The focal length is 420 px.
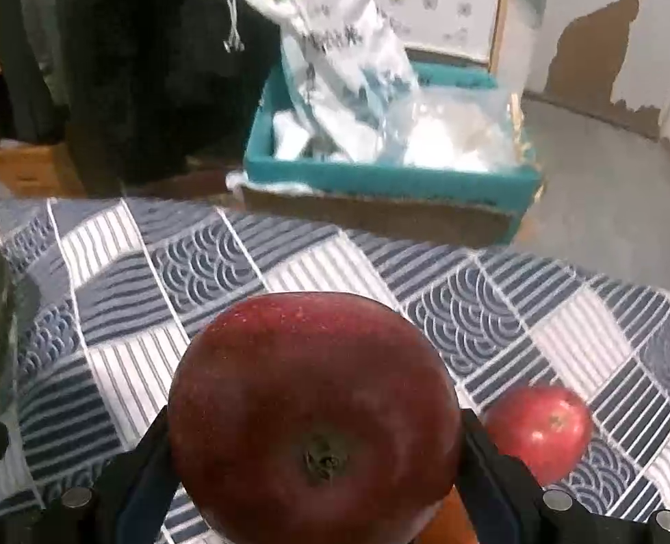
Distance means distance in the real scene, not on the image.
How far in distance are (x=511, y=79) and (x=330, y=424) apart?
111.0 centimetres

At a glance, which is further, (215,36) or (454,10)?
(454,10)

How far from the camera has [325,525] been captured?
75 mm

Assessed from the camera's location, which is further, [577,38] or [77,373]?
[577,38]

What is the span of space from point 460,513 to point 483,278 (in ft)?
0.591

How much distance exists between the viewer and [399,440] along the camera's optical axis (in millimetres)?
79

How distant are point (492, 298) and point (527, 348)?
0.047 metres

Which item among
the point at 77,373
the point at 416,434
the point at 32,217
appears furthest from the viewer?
the point at 32,217

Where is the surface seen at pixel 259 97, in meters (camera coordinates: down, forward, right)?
(-0.259, 0.581, -0.109)

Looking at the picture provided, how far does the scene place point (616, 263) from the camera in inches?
34.39

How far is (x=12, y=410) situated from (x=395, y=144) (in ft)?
1.556

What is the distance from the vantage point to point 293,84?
0.492 meters

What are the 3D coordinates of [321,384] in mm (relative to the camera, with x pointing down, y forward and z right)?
(22, 79, -2)

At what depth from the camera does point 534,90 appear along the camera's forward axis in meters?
1.379

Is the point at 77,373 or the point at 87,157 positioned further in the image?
the point at 87,157

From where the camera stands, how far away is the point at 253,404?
3.09 inches

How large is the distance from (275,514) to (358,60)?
21.11 inches

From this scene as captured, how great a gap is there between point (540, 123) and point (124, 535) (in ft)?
5.074

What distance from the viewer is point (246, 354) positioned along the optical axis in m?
0.084

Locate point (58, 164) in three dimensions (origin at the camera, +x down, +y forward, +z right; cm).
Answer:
(-24.4, 74.6, -58.6)

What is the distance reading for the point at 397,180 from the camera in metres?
0.460

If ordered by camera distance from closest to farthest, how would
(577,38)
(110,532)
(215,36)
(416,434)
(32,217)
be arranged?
(110,532) < (416,434) < (32,217) < (215,36) < (577,38)

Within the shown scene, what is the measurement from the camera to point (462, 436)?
0.305ft
